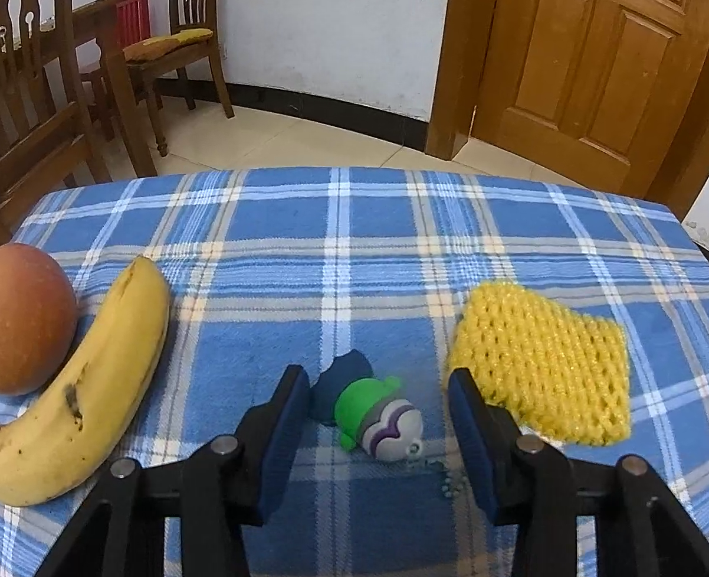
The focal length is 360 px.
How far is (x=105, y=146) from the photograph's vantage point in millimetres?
1455

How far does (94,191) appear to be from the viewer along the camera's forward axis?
220 millimetres

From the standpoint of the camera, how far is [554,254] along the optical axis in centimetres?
18.3

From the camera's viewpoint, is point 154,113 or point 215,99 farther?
point 215,99

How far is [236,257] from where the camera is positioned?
0.18 meters

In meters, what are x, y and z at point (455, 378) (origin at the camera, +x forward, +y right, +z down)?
(0.111, 0.032, 0.029)

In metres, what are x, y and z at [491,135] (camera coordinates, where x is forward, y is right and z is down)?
(1.317, 0.551, -0.628)

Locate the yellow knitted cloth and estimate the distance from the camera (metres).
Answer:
(547, 365), 0.124 metres

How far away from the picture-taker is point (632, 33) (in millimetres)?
702

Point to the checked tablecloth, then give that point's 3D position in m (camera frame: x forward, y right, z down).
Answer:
(364, 247), at (0.183, 0.005, -0.021)

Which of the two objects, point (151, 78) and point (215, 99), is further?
point (215, 99)

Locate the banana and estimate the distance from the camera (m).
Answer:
(87,394), 0.096 m

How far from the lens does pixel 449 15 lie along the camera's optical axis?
0.86 m

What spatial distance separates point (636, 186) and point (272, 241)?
1.47m

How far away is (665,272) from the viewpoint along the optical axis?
179mm

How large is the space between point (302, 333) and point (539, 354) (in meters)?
0.10

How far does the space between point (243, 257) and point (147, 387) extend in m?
0.08

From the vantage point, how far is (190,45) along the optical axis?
1127 mm

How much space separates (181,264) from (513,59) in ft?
4.54

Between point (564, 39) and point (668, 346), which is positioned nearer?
point (668, 346)

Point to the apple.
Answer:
(10, 318)
